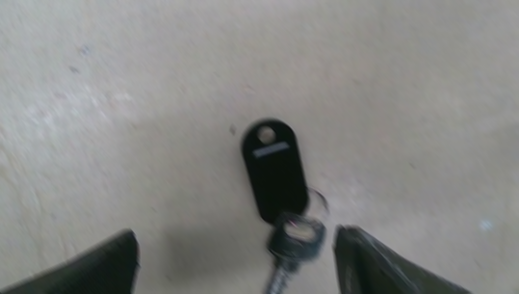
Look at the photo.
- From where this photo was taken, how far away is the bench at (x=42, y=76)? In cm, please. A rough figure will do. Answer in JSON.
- {"result_cm": 16}
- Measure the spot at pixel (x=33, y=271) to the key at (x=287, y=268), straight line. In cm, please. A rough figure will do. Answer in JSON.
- {"result_cm": 11}
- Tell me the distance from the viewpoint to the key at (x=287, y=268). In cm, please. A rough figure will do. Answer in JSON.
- {"result_cm": 18}
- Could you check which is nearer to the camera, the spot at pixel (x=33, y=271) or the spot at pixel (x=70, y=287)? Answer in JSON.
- {"result": "spot at pixel (x=70, y=287)"}
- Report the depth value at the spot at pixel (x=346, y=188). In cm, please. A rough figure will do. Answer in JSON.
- {"result_cm": 18}
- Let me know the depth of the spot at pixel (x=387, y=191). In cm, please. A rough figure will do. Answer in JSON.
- {"result_cm": 18}
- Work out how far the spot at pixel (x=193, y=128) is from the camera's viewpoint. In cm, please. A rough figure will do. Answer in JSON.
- {"result_cm": 17}
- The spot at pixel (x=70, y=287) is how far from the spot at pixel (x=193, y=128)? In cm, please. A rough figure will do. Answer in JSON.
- {"result_cm": 9}
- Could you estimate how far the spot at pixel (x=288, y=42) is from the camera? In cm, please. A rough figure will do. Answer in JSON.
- {"result_cm": 17}
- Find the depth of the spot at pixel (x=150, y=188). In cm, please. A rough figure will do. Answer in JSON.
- {"result_cm": 17}
